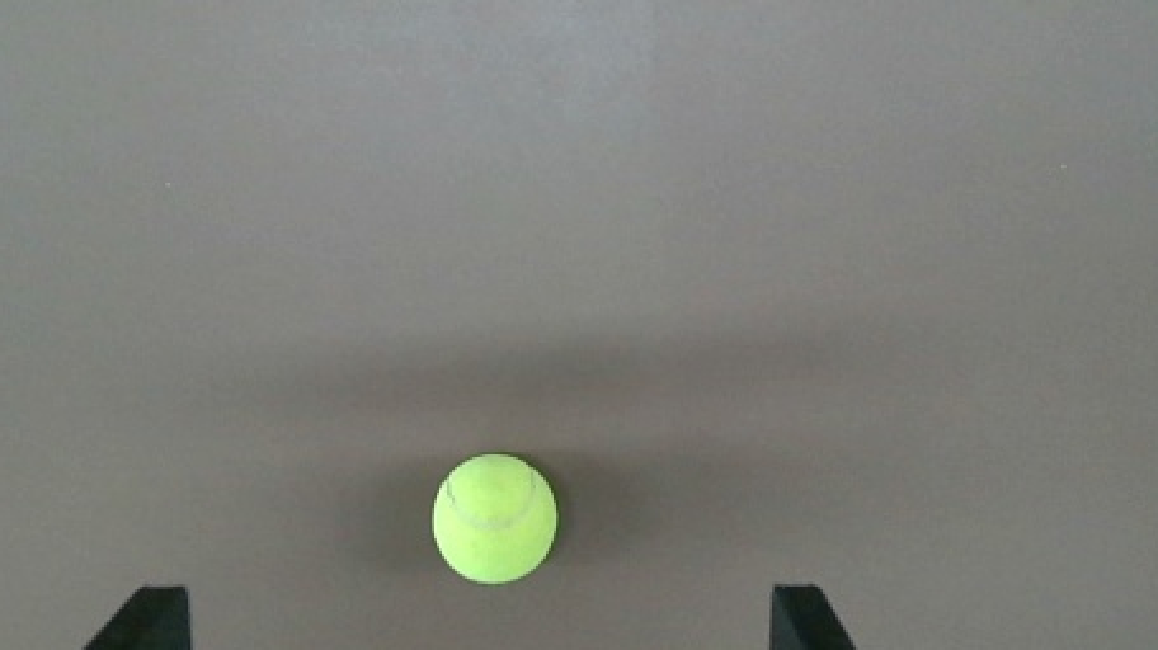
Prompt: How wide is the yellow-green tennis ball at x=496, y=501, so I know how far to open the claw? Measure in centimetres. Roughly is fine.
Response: Roughly 6 cm.

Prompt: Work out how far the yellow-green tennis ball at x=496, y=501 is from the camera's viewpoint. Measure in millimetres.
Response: Roughly 497 mm.

